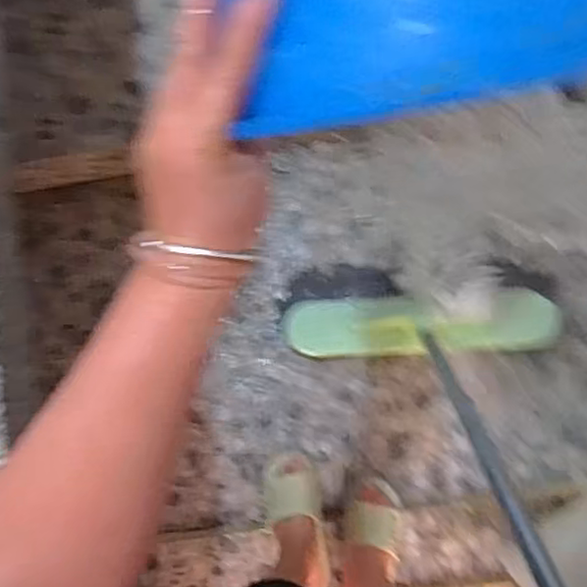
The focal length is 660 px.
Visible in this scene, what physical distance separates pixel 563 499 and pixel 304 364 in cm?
50.5

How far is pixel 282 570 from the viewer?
1.133 m

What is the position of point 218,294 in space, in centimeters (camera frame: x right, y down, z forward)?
(-4.1, 0.1, 35.1)

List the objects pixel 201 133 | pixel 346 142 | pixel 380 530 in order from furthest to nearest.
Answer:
pixel 346 142 → pixel 380 530 → pixel 201 133

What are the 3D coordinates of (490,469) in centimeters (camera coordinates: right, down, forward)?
(22.1, 20.2, 77.5)

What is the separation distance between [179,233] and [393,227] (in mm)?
935

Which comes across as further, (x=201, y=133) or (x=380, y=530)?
(x=380, y=530)

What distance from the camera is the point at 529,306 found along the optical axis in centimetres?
120.0

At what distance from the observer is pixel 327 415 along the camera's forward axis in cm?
125.2

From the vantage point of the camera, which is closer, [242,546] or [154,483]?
[154,483]

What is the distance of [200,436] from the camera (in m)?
1.222

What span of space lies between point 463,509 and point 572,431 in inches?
9.49

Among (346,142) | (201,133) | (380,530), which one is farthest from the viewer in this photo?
(346,142)

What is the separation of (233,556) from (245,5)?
3.433 feet

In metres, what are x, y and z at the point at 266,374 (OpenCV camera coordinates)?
(-0.055, 0.153, 1.237)

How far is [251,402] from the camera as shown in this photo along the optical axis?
48.51 inches

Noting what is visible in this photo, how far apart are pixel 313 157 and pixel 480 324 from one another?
433 mm

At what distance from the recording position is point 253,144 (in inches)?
48.94

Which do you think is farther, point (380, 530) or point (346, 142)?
point (346, 142)

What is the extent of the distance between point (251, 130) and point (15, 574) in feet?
0.759

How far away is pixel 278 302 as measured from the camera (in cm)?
124.3

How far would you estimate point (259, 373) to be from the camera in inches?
48.69

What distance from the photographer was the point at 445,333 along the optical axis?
1.136 meters
